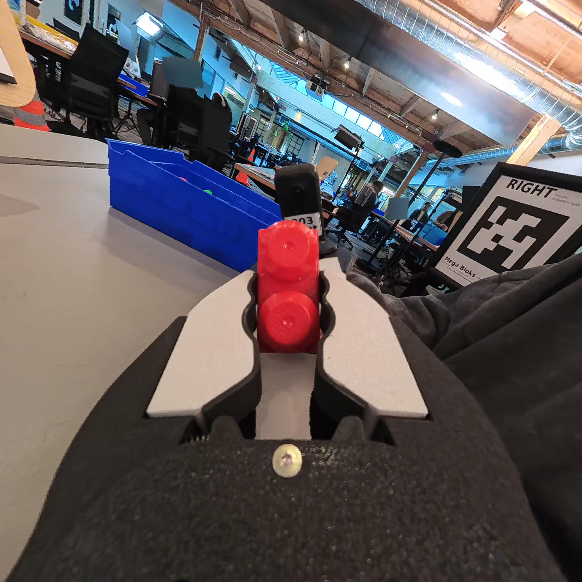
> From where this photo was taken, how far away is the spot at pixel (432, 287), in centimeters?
270.9 centimeters
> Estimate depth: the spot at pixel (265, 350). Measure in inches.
4.6 inches
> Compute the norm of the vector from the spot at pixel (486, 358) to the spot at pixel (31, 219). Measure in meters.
0.587 meters
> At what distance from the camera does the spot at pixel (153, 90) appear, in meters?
2.482 meters
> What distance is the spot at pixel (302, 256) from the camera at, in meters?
0.106 meters
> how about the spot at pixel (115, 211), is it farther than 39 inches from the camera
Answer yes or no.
no
